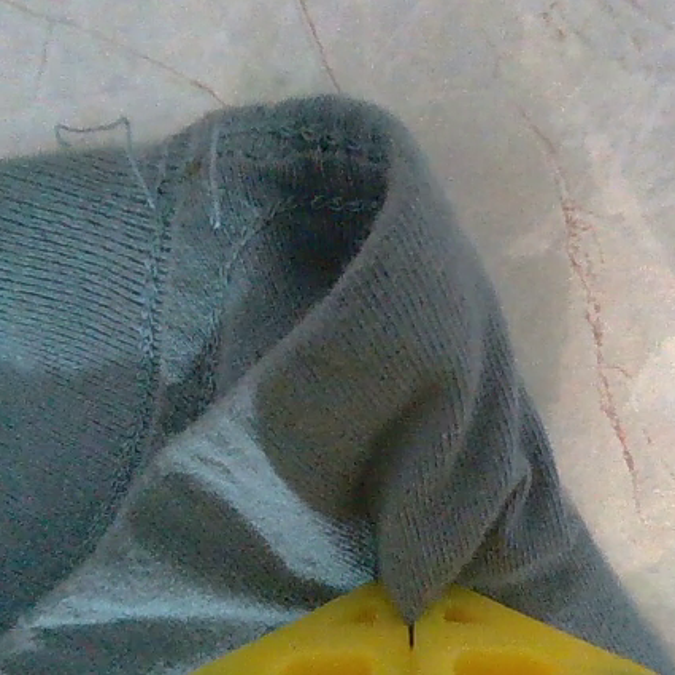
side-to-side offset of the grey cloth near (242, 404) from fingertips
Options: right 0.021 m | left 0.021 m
left 0.021 m
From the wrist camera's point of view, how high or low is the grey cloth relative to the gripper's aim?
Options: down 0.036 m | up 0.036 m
up 0.036 m
